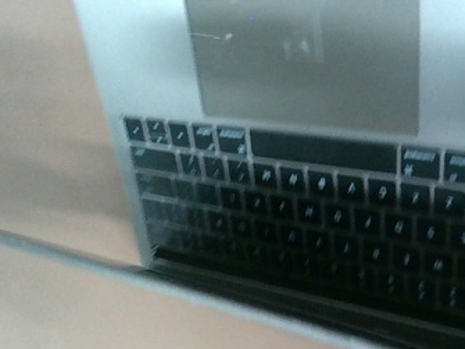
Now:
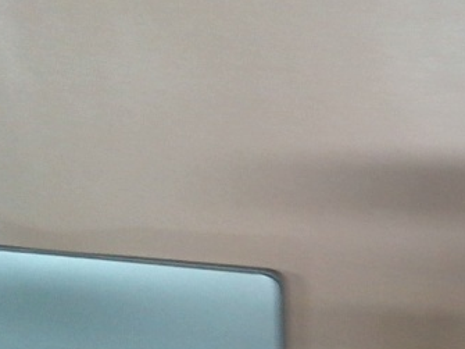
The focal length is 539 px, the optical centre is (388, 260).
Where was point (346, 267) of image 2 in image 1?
out of view
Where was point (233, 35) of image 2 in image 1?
out of view
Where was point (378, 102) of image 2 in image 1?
out of view
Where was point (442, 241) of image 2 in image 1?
out of view
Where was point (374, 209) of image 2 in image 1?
out of view
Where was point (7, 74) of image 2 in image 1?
out of view
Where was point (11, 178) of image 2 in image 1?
out of view
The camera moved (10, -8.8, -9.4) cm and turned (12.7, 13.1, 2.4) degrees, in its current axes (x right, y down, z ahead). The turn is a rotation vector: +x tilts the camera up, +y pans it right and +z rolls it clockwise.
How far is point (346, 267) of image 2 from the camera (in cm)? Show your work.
Same point in image 1: out of view, so can't triangulate
Depth by eye ≈ 32.6 cm
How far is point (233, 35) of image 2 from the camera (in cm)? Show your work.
Same point in image 1: out of view, so can't triangulate
Depth by eye ≈ 30.3 cm
